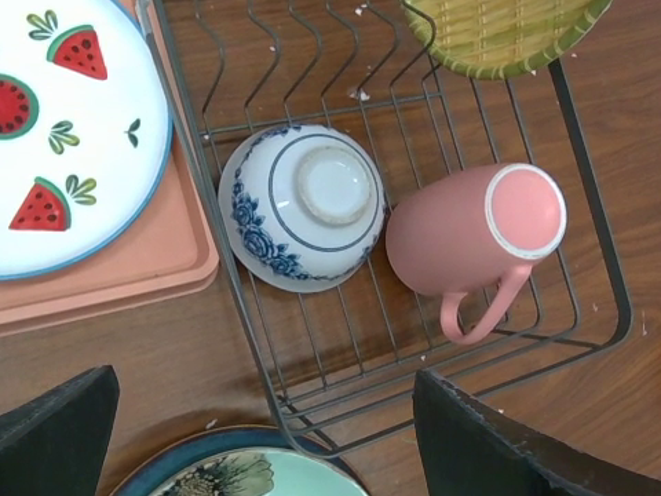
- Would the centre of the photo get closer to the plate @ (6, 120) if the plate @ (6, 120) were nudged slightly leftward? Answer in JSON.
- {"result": "no"}
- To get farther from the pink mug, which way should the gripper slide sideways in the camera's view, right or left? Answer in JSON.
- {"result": "left"}
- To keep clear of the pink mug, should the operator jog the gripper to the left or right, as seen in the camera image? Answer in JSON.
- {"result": "left"}
